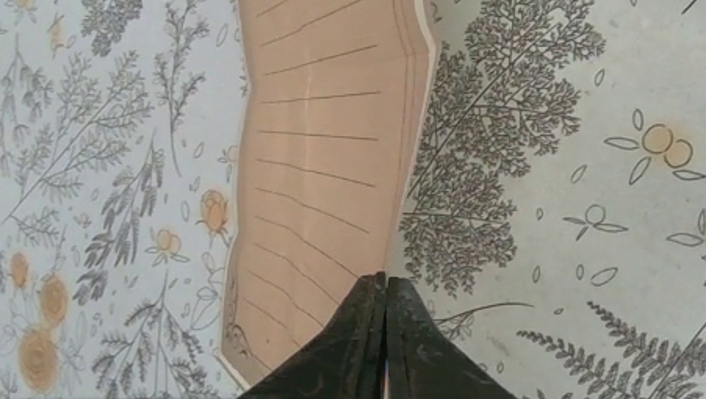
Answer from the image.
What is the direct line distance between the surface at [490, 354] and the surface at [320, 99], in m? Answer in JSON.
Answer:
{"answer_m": 0.115}
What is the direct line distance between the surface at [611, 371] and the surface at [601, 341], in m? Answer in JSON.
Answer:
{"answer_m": 0.010}
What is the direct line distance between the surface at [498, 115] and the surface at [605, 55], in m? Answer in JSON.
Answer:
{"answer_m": 0.042}
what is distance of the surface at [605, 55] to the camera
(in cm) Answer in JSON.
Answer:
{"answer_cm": 22.0}
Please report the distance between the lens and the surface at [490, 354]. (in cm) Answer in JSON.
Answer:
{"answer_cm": 24.3}
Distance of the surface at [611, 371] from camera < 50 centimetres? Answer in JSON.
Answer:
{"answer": true}
